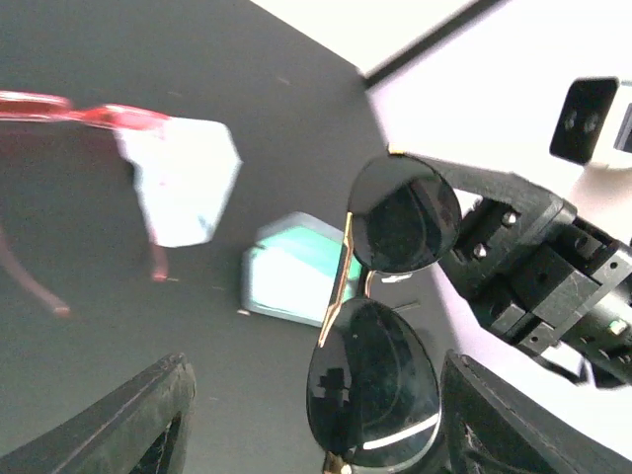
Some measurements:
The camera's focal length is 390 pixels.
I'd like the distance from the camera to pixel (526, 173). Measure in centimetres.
72.4 cm
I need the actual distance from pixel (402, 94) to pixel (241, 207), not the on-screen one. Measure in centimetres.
58.7 cm
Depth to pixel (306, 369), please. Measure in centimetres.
42.2 cm
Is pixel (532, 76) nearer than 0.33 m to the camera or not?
no
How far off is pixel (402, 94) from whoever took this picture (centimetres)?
86.3 cm
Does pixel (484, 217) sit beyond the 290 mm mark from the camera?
no
